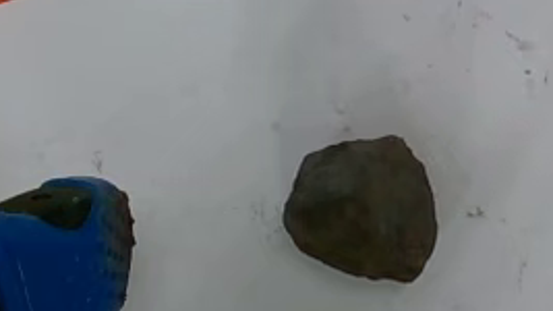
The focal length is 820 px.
Query: Hey, how wide's the dark brown mineral seen at [359, 212] in centimeters?
Result: 2.5
Query: How far off is the dark brown mineral seen at [359, 212] from whoever took this picture in centimeters?
Result: 13.0
